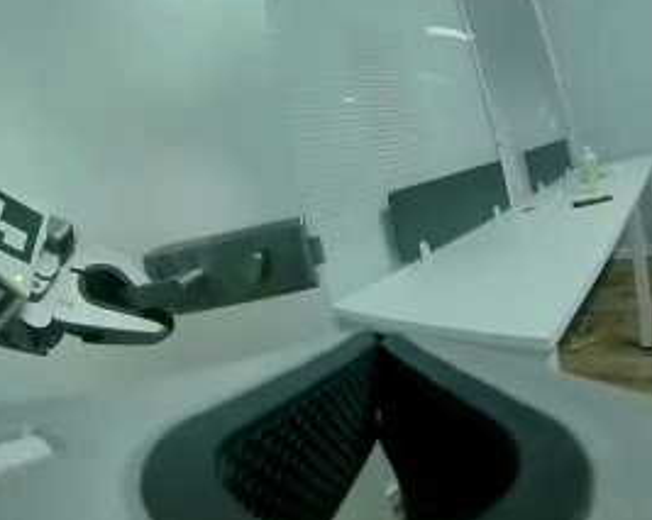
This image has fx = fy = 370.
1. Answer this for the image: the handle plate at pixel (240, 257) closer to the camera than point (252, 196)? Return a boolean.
true
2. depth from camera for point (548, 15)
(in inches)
76.3
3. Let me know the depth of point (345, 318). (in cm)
97.8
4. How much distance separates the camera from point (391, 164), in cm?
116.9
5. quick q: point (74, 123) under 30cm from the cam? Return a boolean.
false
